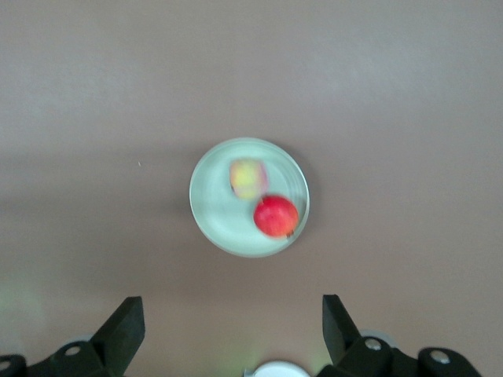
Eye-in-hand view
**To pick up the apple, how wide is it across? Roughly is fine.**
Approximately 8 centimeters

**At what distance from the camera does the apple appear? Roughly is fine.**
Approximately 51 centimeters

